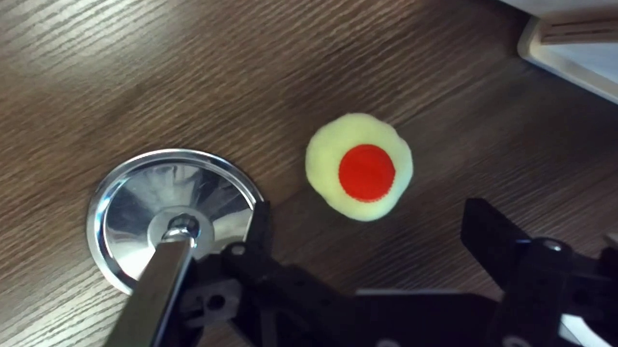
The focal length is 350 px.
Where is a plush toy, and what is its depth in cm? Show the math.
Location: (359, 167)
Edges: (313, 135), (402, 193)
Apparent size = √((402 - 313)² + (193 - 135)²) = 106 px
Actual size ≈ 5.8 cm
Distance = focal length × actual size / apparent size = 350 × 5.8 / 106 = 19.2 cm
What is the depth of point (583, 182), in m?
0.227
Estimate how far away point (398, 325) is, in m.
0.079
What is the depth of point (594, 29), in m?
0.151
